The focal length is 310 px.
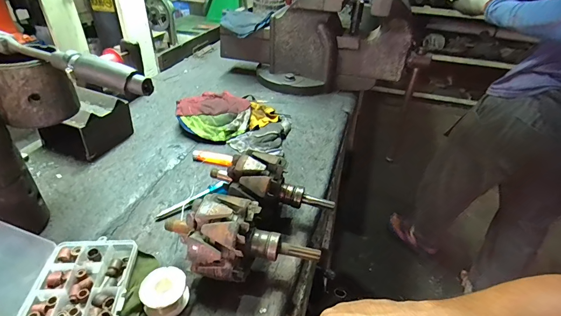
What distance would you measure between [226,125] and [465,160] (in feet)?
3.00

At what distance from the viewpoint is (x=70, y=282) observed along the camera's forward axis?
0.38 meters

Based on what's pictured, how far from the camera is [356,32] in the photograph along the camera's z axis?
838mm

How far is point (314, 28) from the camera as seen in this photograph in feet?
2.63

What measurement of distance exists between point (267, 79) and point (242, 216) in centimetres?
60.9

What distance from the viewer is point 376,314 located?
0.27 metres

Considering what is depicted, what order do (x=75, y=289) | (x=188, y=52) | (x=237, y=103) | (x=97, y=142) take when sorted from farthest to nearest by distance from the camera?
1. (x=188, y=52)
2. (x=237, y=103)
3. (x=97, y=142)
4. (x=75, y=289)

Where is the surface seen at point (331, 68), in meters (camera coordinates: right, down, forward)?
(0.141, -0.248, 0.871)

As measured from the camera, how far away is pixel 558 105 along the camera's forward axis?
0.79 m

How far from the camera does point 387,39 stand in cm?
79.5

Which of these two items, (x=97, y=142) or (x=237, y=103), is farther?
(x=237, y=103)

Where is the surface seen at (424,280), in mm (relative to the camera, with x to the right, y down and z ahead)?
(664, 562, 1448)

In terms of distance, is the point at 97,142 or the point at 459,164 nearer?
the point at 97,142

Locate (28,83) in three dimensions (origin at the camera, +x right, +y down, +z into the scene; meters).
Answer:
(-0.298, -0.088, 0.372)

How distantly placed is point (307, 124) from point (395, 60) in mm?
314

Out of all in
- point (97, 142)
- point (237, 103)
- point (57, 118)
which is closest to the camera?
point (57, 118)

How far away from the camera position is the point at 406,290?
4.616 feet

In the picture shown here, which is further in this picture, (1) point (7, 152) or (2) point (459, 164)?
(2) point (459, 164)

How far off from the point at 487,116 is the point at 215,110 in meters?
0.82

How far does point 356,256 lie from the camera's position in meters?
1.51

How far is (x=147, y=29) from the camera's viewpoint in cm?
102.8

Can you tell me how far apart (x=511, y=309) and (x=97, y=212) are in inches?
21.10

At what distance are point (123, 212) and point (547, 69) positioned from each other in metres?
1.00
